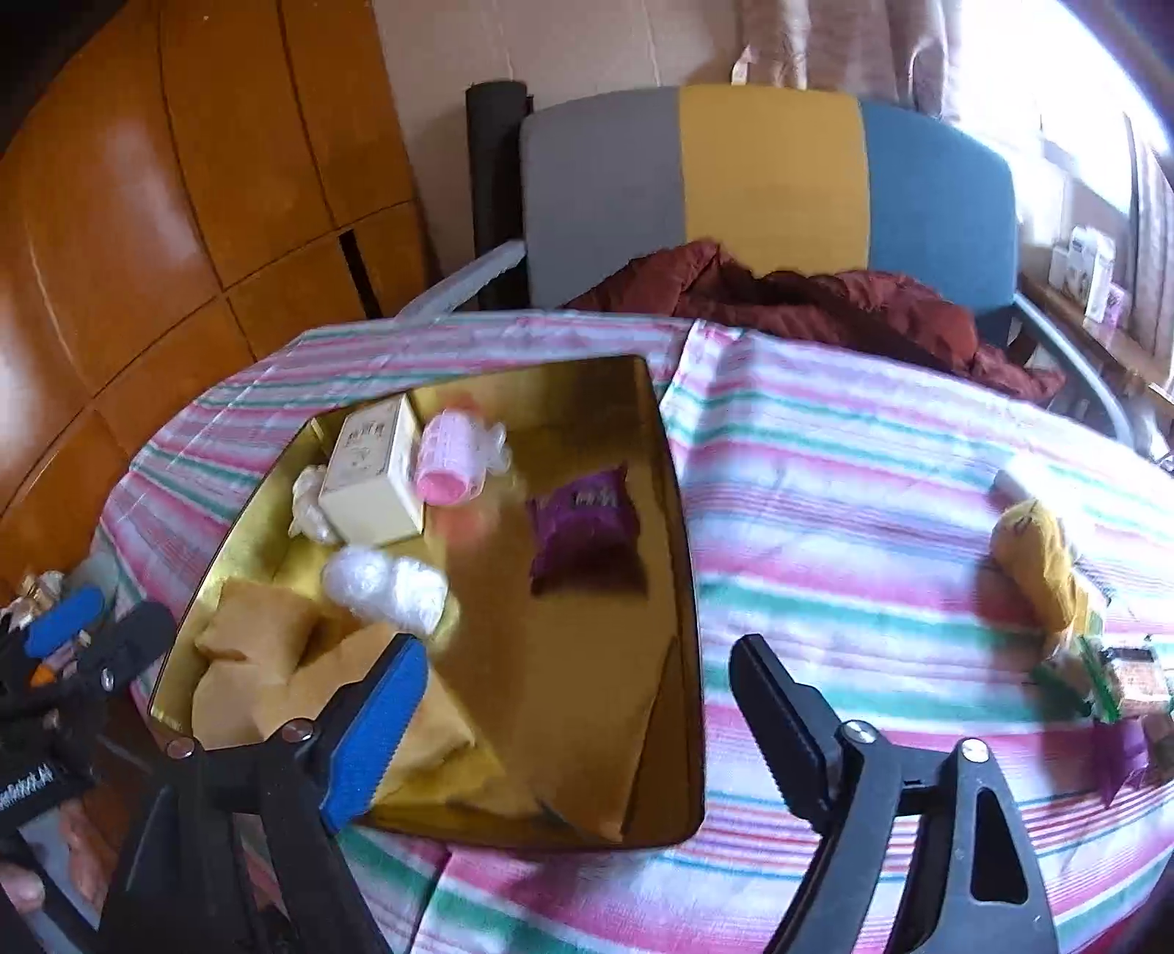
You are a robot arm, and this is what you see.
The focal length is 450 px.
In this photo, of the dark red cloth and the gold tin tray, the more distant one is the dark red cloth.
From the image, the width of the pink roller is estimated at 6.1 cm.
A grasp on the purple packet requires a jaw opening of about 5.5 cm.
